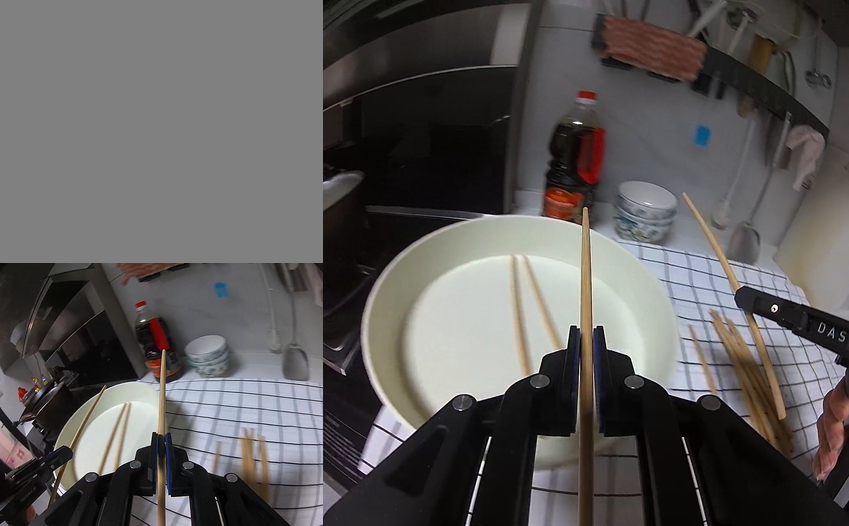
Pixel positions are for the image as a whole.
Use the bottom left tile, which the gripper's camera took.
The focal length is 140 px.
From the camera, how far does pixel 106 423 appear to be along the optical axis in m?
0.346

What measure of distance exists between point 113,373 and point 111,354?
3.83 inches

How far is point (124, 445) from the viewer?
266 mm

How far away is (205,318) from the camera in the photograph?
35.8cm

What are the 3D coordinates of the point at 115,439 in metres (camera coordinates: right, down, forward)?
(-0.101, 0.099, 0.285)

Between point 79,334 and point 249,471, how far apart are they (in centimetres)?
68.3

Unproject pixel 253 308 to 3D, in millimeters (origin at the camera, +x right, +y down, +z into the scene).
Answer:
(248, -243, 267)

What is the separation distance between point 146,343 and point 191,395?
0.192 m

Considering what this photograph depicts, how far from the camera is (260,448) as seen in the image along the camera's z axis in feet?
0.595

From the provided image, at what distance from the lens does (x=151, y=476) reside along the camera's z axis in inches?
2.69

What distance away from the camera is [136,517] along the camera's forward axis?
15.8 cm

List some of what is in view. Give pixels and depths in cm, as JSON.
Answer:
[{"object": "dark sauce bottle", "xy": [157, 341], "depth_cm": 36.9}, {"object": "checked cloth", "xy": [251, 409], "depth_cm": 24.9}]

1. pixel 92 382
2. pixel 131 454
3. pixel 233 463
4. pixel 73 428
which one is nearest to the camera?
pixel 233 463

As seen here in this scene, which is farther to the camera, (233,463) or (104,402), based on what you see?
(104,402)

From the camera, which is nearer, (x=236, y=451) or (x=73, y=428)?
(x=236, y=451)

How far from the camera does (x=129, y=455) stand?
243 millimetres

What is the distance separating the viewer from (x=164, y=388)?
0.525 feet

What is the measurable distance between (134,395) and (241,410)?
0.260 metres
